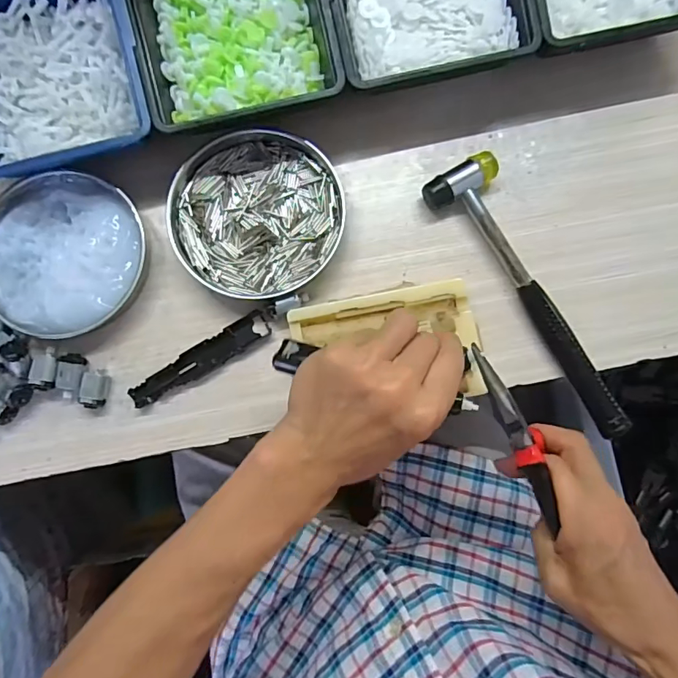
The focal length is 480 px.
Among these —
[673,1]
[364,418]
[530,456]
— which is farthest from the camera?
[673,1]

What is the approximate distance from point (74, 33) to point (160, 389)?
11.56 inches

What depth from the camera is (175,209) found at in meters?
0.378

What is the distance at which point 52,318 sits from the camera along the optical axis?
1.208ft

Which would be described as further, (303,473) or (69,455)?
(69,455)

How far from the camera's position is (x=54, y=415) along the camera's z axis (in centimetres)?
38.1

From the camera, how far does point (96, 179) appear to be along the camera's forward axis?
1.244 ft

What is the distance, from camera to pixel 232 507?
273 millimetres

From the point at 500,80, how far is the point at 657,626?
39.9 centimetres

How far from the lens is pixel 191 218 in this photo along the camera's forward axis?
0.383m

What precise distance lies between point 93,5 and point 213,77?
4.51 inches

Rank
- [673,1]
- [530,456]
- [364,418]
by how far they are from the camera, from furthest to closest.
1. [673,1]
2. [530,456]
3. [364,418]

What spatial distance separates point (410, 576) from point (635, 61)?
46.4cm

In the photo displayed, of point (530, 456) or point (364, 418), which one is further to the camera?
point (530, 456)

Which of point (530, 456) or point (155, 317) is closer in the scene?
point (530, 456)

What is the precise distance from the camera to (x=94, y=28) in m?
0.380

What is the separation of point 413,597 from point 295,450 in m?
0.173

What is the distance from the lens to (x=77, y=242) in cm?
37.5

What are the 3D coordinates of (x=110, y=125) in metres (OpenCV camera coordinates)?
(-0.181, -0.169, 0.376)

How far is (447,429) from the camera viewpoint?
443mm

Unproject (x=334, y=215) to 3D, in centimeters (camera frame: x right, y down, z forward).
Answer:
(-0.3, -9.9, 38.0)

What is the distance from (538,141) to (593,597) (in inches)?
13.26

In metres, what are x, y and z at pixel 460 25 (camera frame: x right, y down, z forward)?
(0.094, -0.242, 0.366)
